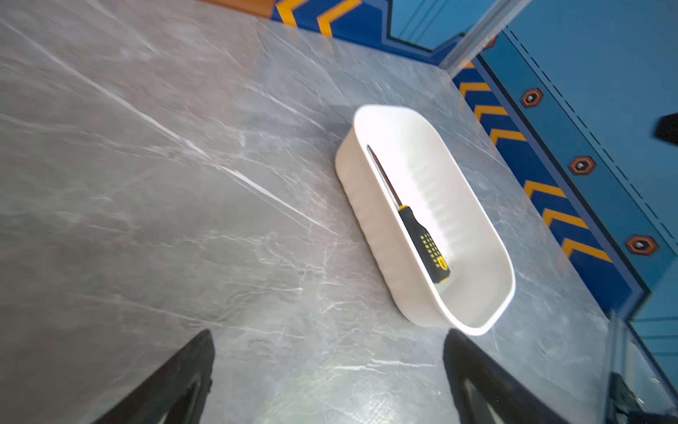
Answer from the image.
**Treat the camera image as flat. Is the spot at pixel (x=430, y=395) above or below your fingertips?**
below

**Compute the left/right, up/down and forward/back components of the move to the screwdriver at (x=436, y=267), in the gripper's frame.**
12.1 cm to the right, 9.1 cm down and 15.3 cm forward

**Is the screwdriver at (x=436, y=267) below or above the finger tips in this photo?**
above

